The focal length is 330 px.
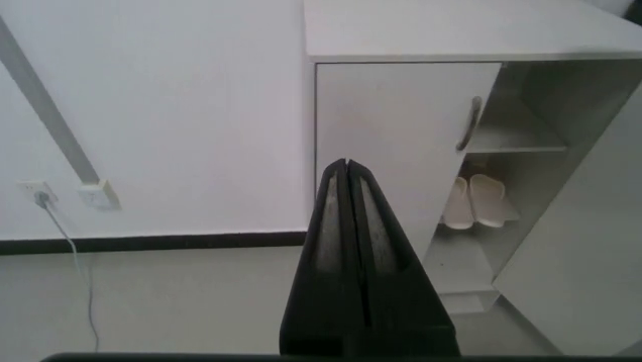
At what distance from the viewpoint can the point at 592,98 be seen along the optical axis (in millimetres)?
589

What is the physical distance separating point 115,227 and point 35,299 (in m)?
0.310

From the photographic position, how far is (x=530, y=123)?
0.701 metres

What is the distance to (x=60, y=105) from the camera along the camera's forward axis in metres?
0.740

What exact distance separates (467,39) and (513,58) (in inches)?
2.43

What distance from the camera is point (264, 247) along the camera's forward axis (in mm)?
1130

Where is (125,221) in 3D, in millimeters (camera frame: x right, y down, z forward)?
(-601, 126, 1015)

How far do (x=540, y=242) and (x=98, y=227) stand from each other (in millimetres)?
1212

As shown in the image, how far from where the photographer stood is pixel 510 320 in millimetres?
983

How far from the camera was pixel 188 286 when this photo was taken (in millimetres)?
1024

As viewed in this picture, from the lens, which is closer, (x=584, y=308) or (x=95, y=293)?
(x=584, y=308)

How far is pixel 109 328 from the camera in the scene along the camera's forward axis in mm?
937

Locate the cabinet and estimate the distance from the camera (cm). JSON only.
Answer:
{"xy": [403, 151], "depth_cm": 51.6}

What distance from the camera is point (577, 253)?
2.160 ft

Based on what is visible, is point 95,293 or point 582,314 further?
point 95,293

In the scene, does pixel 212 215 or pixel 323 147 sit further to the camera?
pixel 212 215

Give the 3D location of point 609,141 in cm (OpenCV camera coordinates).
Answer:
(48.0, -6.6, 55.3)

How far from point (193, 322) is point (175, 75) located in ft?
2.229
